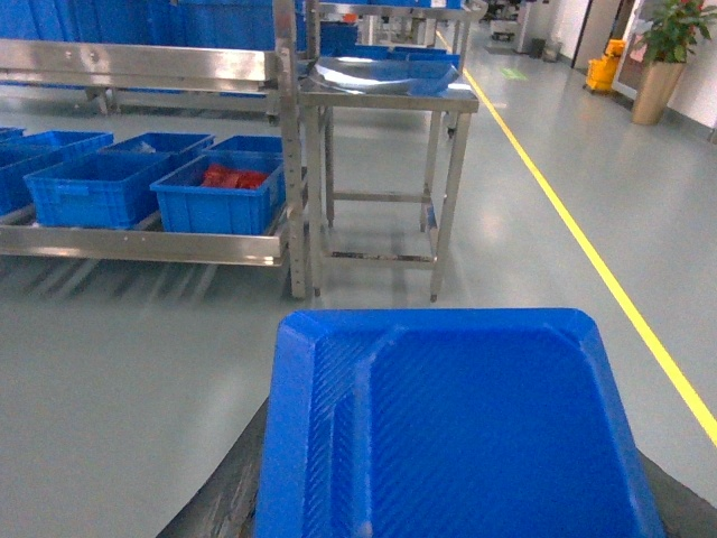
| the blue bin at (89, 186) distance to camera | 1.43 m |
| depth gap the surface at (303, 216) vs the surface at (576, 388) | 1.50 m |
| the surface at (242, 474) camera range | 0.07 m |
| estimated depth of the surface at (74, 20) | 1.18 m |
